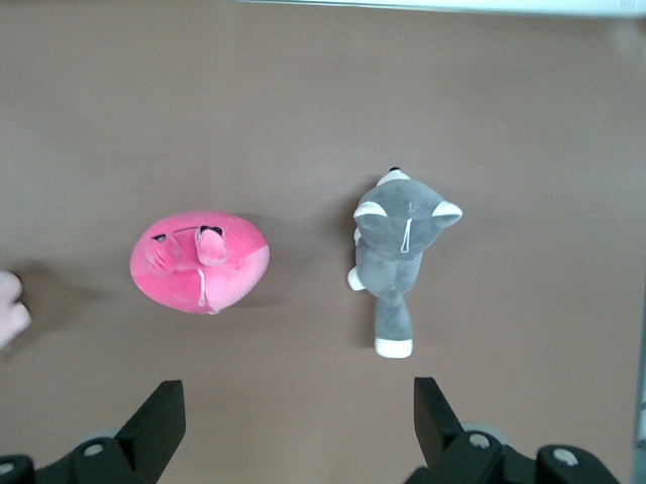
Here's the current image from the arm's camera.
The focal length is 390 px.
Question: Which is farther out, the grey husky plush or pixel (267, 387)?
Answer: Pixel (267, 387) lies farther out.

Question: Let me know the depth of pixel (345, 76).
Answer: Its depth is about 62.8 cm.

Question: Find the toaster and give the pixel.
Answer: There isn't a toaster in this view.

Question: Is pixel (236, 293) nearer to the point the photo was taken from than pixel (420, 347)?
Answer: Yes.

